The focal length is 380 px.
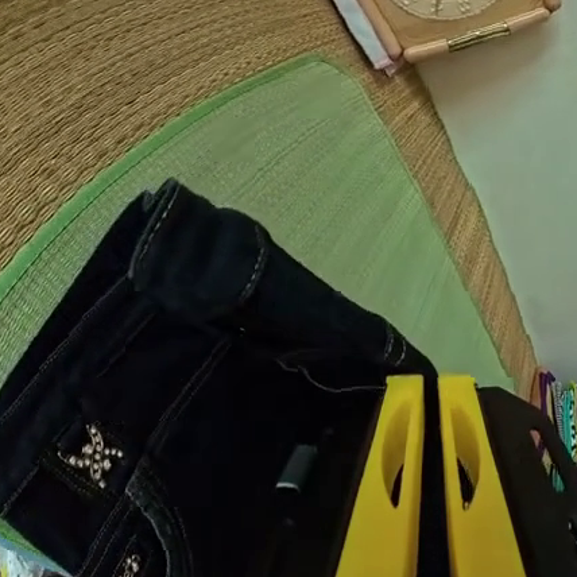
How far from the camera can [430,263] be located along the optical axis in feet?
2.388

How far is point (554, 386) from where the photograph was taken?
3.567 feet

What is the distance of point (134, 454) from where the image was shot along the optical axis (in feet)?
0.907

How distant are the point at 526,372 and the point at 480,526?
1.310 m

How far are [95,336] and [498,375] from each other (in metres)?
0.956

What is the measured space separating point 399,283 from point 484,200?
0.512 meters

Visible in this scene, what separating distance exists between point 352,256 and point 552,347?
104.5 centimetres

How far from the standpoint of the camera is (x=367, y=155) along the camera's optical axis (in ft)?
2.078

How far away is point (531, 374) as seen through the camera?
113.7cm

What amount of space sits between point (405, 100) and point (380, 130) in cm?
16.0

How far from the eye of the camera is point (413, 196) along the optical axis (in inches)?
28.33

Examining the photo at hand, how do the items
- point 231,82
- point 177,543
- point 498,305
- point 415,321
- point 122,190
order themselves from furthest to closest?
1. point 498,305
2. point 415,321
3. point 231,82
4. point 122,190
5. point 177,543

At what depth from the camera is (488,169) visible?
0.885 metres

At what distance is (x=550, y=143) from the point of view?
0.745 metres

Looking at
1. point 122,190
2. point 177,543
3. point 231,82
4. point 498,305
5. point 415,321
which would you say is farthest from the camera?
point 498,305

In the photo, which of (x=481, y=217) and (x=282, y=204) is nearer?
(x=282, y=204)

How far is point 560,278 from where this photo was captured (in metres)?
0.954

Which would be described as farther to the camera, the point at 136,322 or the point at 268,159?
the point at 268,159

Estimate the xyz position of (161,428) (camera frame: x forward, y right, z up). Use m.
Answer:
(0.297, -0.109, -0.104)

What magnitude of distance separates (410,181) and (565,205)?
0.473m

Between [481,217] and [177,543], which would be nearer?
[177,543]

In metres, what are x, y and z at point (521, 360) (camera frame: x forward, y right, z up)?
(1.055, 0.745, -0.212)

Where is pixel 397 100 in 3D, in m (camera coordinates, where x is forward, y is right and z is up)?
(0.737, 0.189, 0.395)
